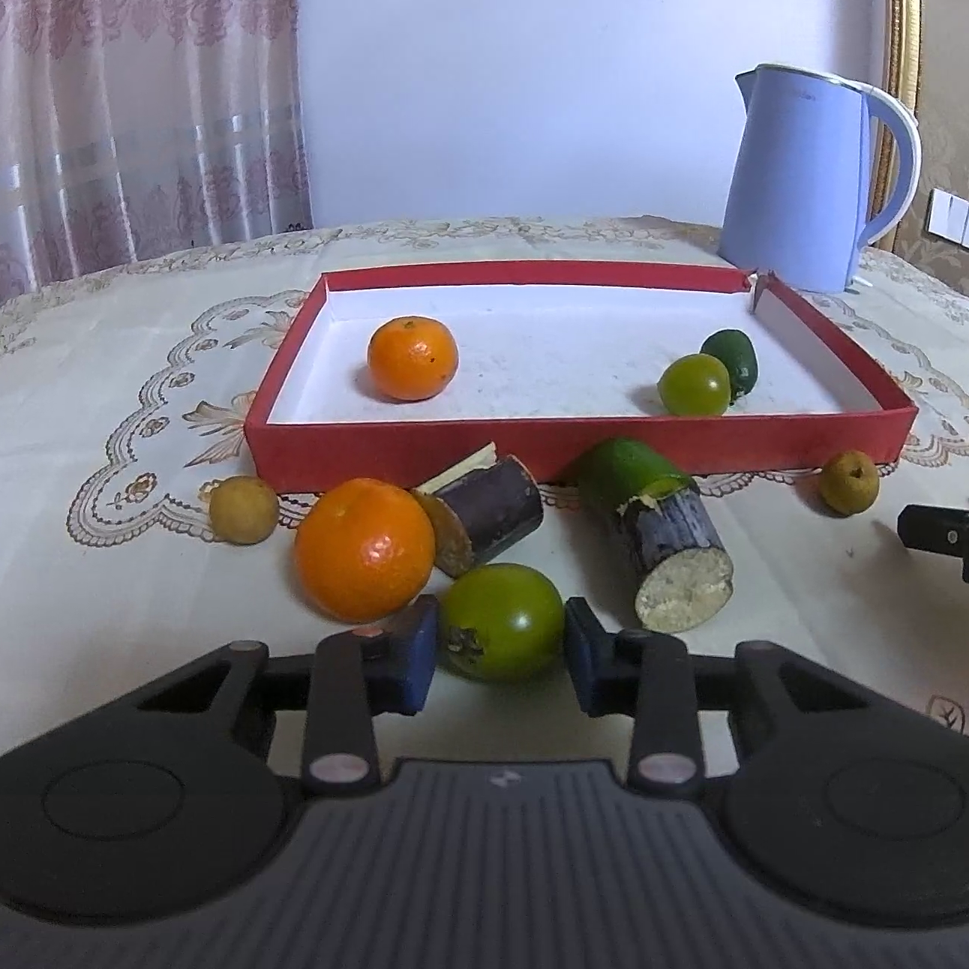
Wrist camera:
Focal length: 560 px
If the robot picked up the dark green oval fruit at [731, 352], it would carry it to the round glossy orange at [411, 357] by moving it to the left in the frame.
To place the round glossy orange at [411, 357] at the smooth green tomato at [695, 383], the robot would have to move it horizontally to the right in the image.
